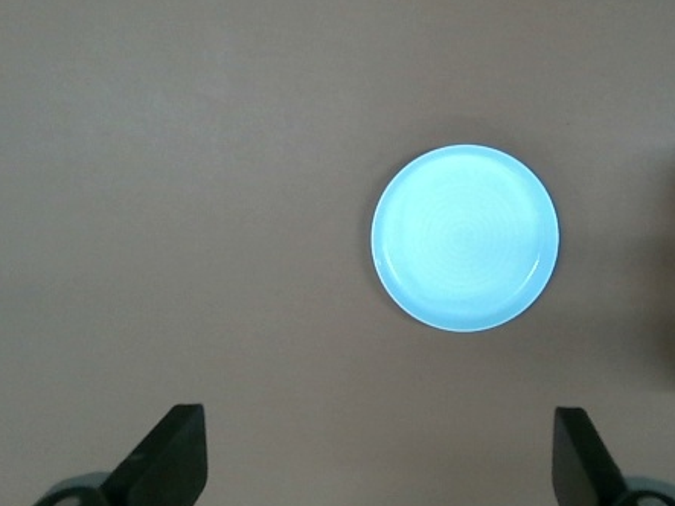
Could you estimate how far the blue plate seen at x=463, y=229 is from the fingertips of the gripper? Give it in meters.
The fingertips are 0.441 m from the blue plate seen at x=463, y=229.

